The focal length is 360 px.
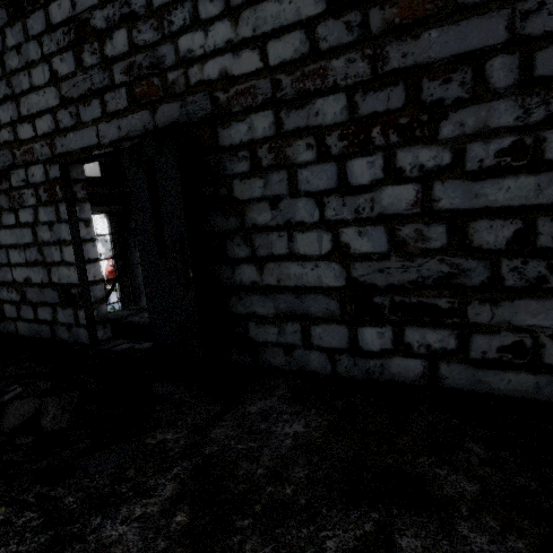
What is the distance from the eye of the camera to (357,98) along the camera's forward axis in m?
2.50

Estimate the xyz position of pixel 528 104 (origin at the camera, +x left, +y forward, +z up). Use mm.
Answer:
(-1506, 2003, 1023)

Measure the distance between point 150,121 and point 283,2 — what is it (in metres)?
1.61

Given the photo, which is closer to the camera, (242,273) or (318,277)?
(318,277)

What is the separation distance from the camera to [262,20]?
2.74 meters

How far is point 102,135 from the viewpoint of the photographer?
3867 millimetres

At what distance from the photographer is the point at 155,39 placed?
329 centimetres

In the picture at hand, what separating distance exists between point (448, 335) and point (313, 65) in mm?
2199

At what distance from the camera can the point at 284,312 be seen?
3.16 meters

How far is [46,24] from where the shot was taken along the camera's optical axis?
397cm

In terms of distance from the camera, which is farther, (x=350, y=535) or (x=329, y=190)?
(x=329, y=190)

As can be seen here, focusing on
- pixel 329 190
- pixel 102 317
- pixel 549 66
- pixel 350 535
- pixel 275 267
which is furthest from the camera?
pixel 102 317

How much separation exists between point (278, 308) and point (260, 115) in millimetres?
1606

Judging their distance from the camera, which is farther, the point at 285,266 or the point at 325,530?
the point at 285,266

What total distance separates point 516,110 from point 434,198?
0.68 m

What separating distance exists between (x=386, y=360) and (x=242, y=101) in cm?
239

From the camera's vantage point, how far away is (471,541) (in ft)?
4.81

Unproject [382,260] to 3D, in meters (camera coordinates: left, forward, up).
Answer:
(-0.80, 2.63, 0.12)

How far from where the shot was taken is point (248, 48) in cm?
285

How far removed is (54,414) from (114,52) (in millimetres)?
3245

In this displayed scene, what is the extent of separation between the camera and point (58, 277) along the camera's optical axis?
473 cm

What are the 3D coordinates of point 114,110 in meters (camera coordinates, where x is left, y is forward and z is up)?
(1.60, 3.71, 1.67)

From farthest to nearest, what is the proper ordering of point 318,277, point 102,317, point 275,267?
point 102,317, point 275,267, point 318,277
